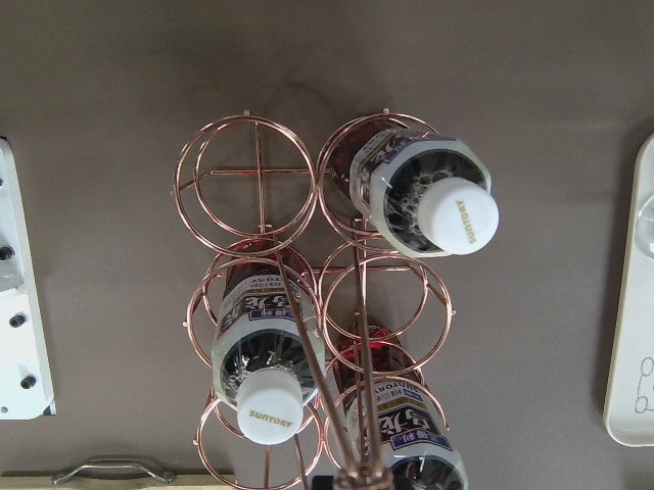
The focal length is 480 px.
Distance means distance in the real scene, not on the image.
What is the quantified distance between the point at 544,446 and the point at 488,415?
68mm

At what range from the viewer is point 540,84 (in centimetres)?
38.8

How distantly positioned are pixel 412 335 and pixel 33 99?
0.379 meters

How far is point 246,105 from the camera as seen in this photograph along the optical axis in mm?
387

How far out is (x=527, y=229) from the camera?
41.7cm

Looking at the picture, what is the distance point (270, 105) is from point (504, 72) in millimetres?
192

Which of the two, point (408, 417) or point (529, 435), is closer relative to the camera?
point (408, 417)

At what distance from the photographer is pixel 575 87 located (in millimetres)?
389

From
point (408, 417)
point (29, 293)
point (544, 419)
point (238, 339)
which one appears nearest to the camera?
point (238, 339)

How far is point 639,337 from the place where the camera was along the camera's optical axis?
44.2 centimetres

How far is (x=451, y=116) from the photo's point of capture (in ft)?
1.289

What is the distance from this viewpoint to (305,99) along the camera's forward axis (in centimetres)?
38.7

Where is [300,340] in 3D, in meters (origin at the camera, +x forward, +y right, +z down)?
(0.237, -0.013, 0.046)

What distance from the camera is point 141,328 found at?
43.1cm

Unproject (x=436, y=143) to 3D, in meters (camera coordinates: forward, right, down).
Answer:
(0.226, 0.052, -0.050)

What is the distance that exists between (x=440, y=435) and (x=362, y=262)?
16.5 centimetres

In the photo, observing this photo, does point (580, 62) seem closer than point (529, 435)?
Yes

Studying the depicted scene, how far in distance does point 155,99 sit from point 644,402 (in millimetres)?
528

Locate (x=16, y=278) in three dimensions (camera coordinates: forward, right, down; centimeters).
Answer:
(40.0, -26.3, 2.6)

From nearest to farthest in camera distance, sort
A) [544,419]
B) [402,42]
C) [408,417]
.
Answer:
[408,417], [402,42], [544,419]

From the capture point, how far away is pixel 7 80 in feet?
1.243

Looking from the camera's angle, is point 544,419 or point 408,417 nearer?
point 408,417

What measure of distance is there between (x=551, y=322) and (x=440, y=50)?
26.1 cm
